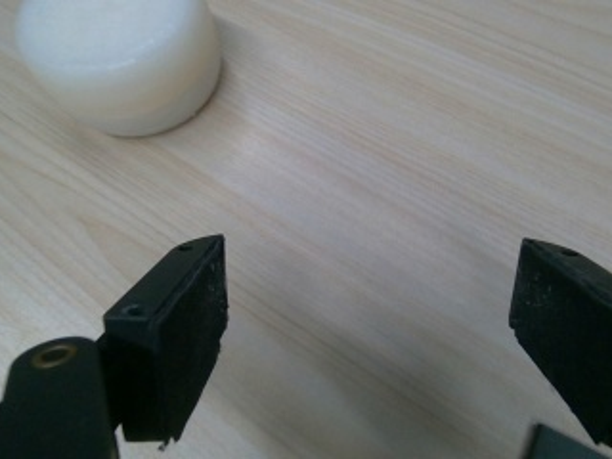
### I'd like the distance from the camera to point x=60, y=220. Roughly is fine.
15 centimeters

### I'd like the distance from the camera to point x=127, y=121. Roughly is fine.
15 centimeters

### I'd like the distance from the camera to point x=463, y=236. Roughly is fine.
14 centimeters

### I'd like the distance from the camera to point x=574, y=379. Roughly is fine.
7 centimeters

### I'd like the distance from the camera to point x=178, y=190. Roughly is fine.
16 centimeters

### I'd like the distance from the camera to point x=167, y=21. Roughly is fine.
14 centimeters

